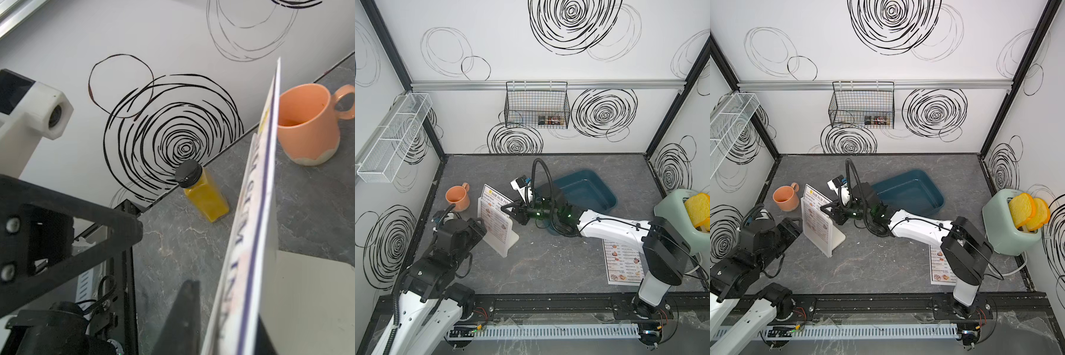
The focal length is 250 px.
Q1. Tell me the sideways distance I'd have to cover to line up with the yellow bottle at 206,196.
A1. 12mm to the left

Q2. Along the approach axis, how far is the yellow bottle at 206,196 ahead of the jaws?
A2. around 254mm

